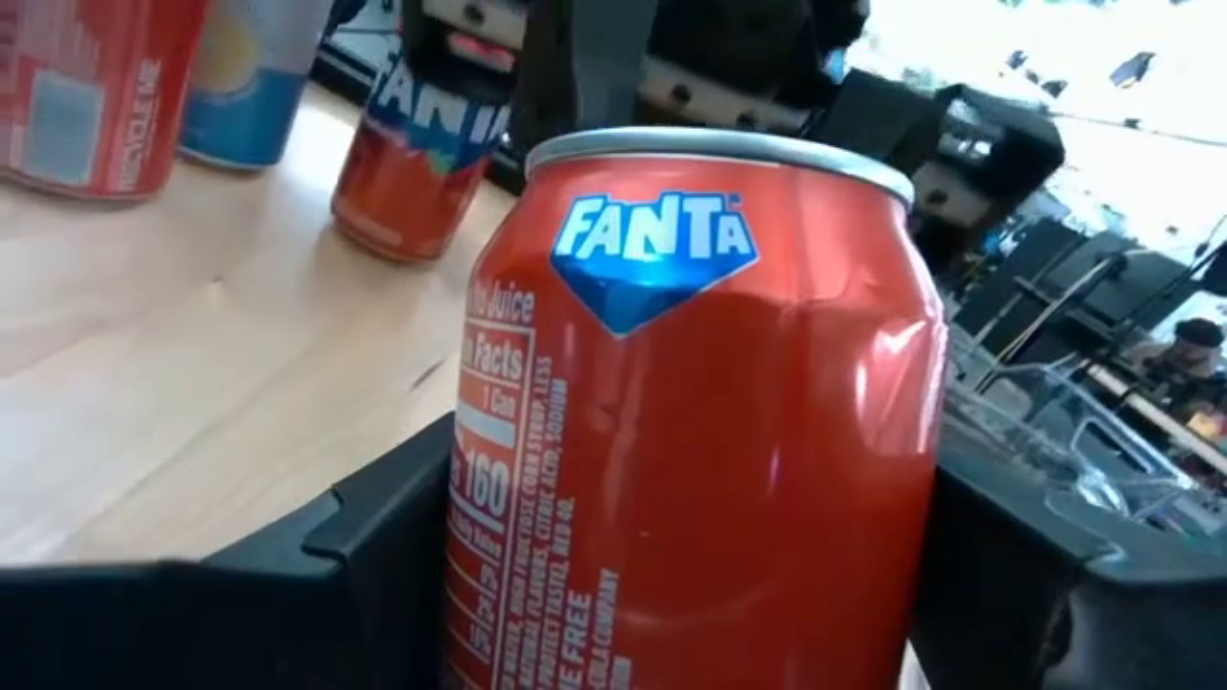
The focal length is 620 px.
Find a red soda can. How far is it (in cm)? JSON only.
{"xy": [704, 347], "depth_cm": 6.3}
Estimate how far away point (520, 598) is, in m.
0.067
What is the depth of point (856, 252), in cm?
7.0
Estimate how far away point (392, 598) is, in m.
0.064
